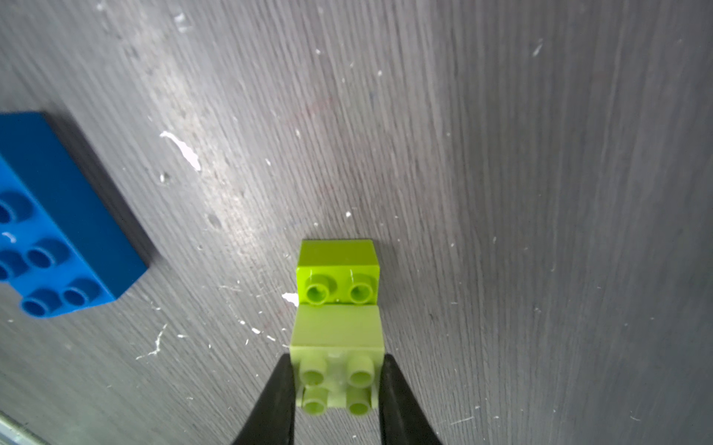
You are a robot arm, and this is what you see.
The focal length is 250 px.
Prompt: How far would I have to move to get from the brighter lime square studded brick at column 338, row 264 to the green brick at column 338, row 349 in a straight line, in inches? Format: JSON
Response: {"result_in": 1.1}

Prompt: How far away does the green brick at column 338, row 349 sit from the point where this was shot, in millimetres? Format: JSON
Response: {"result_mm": 82}

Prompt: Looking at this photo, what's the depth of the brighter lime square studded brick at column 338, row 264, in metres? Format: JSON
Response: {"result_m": 0.095}

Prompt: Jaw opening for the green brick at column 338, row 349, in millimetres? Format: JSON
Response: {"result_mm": 31}

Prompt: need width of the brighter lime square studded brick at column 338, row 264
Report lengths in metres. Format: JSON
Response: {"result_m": 0.031}

